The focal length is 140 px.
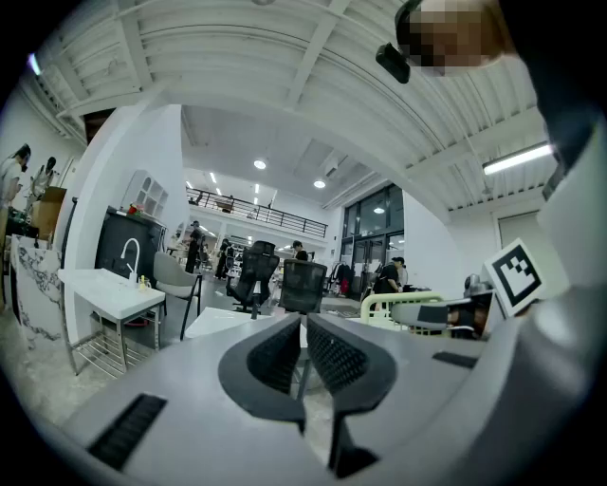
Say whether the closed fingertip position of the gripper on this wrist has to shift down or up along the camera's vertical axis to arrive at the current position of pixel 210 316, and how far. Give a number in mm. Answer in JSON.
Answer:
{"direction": "down", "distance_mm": 430}

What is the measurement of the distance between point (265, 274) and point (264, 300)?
346 millimetres

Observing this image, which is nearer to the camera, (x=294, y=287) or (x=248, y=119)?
(x=294, y=287)

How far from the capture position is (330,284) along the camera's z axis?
583.4cm

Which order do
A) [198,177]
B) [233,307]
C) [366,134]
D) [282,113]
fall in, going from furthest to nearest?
[198,177], [233,307], [366,134], [282,113]

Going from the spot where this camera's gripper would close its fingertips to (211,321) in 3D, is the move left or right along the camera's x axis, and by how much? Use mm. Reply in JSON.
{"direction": "left", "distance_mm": 566}

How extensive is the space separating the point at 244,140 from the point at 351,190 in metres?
5.027

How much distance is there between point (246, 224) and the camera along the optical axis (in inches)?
245.04

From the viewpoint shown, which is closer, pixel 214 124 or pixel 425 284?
pixel 425 284

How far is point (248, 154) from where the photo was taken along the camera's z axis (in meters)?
5.569

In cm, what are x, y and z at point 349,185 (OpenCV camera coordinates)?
(211.3, -256.5, 603.9)

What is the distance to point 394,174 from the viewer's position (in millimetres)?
1718

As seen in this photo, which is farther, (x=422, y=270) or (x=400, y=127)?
(x=422, y=270)

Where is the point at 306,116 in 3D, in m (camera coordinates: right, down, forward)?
(0.044, -1.321, 1.212)

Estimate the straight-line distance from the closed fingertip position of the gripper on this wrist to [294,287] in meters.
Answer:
1.563

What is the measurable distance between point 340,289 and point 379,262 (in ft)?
5.953

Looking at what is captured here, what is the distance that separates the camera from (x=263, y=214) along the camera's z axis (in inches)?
269.44

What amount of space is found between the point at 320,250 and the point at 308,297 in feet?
19.246

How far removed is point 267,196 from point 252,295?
659.8cm

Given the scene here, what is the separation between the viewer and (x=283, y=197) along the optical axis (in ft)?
23.724

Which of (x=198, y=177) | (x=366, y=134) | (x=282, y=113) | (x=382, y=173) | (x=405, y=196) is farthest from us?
(x=198, y=177)

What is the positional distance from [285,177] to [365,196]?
3.949 m

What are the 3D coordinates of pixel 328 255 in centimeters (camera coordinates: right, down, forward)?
(128.1, 66.8, 696.1)

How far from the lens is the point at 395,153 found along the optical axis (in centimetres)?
157.6

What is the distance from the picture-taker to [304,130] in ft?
4.476

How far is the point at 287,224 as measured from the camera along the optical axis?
23.281 ft

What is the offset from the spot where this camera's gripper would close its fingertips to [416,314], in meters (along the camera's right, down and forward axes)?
(0.122, 0.029, 0.018)
